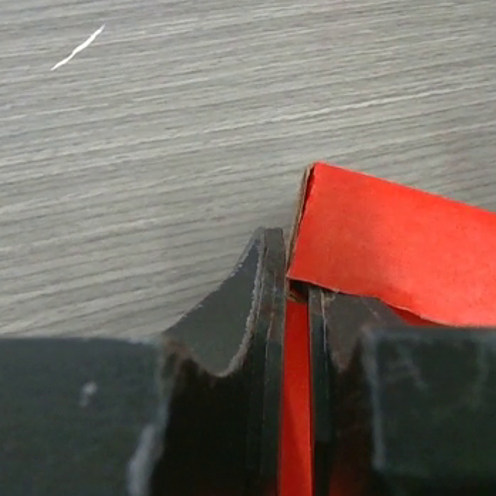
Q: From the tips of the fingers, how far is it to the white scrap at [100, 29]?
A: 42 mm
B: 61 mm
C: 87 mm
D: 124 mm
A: D: 124 mm
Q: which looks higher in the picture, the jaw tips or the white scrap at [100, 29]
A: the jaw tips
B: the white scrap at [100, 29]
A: B: the white scrap at [100, 29]
